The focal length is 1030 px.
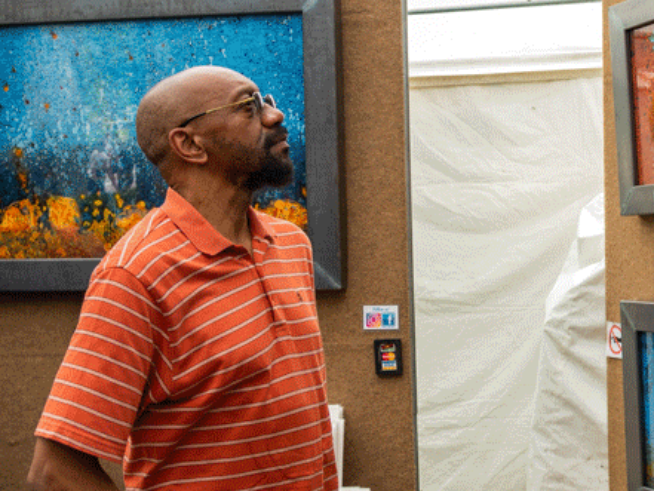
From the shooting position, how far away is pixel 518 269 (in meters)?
5.02

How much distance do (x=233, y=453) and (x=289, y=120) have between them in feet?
5.43

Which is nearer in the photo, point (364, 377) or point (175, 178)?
point (175, 178)

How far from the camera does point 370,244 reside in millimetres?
3441

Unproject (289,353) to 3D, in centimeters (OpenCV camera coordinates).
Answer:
(-6, 20, 200)

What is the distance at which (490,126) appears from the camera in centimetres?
511

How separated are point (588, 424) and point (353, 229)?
1.59 metres

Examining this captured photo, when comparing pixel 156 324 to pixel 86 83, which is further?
pixel 86 83

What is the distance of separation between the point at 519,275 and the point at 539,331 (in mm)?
297

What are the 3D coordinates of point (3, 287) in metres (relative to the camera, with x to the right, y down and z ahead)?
(-1.05, 0.13, 3.71)

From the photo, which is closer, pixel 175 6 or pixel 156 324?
pixel 156 324

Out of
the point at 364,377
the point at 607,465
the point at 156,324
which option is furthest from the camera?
the point at 607,465

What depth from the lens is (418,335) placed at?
5151 mm

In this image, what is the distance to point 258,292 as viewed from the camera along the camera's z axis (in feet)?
6.59

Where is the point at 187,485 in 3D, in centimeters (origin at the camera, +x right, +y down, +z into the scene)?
(-23, 42, 192)

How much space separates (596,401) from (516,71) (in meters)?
1.70

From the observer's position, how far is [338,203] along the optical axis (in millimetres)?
3382

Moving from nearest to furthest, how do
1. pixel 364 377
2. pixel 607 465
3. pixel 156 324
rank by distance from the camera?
pixel 156 324 < pixel 364 377 < pixel 607 465

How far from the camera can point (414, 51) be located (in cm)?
528

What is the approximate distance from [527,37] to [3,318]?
284 cm

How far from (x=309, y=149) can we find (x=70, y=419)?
1716mm

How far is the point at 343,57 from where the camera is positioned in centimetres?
344

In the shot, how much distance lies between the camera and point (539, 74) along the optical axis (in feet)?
16.5
